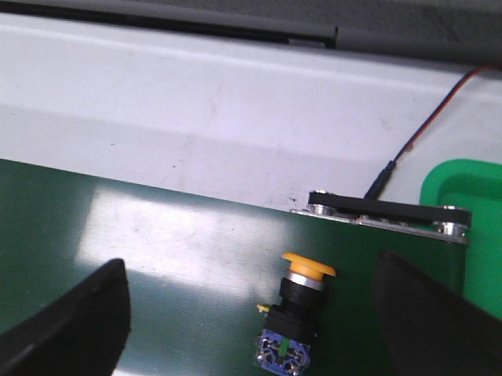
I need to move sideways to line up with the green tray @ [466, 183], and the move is seven inches to the right.
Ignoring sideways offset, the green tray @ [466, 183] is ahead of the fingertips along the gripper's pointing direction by eight inches.
